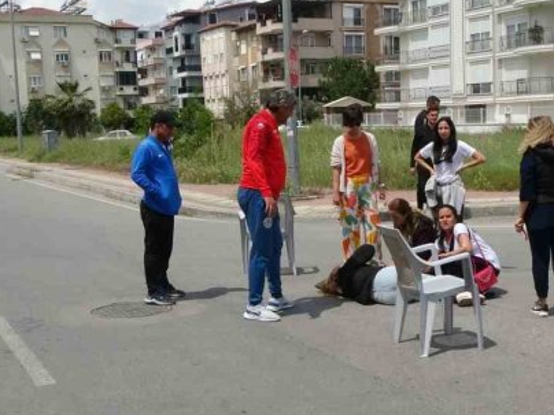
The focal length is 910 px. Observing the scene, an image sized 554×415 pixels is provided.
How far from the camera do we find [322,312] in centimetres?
801

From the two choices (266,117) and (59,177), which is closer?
(266,117)

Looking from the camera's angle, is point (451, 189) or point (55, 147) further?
point (55, 147)

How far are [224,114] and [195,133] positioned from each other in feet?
12.9

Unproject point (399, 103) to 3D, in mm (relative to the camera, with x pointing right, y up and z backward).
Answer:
(8564, 7268, -63188)

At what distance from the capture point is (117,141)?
37164 mm

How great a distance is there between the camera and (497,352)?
647 centimetres

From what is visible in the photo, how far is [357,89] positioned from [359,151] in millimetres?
60293

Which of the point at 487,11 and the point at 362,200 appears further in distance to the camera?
the point at 487,11

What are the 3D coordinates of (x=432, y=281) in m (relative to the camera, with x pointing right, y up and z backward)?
(1.15, -0.55, -6.69)

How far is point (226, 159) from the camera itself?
25033 millimetres

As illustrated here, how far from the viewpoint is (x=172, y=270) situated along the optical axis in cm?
1060

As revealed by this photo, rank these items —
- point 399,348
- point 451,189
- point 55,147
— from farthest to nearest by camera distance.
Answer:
1. point 55,147
2. point 451,189
3. point 399,348

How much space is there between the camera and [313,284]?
9440 mm

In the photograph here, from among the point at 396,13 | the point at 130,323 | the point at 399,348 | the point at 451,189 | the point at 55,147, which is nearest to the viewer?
the point at 399,348

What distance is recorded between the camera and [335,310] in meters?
8.10

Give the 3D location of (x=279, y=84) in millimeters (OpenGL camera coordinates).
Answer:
(205, 10444, -77438)

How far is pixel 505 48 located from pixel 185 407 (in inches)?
1964

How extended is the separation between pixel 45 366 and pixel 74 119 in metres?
72.1

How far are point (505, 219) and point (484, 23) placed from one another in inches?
1644

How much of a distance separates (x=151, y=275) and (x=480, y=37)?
48883mm

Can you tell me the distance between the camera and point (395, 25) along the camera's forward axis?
65.0 meters

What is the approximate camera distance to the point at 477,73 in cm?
5495
